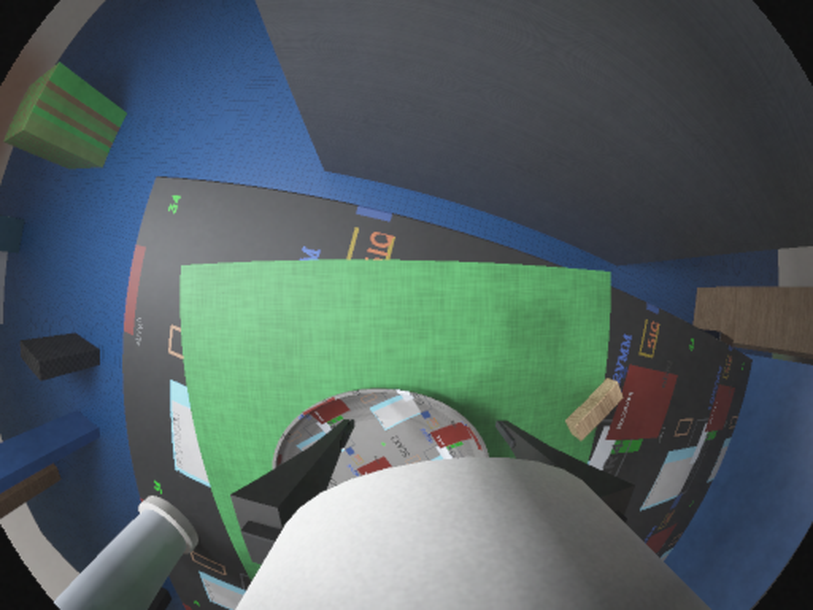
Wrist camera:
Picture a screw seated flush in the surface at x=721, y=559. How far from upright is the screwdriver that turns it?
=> 90 degrees
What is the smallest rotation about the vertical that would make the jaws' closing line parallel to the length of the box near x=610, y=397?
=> 37 degrees
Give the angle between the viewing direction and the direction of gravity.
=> 6 degrees
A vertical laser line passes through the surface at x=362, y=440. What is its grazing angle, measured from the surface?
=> 90 degrees
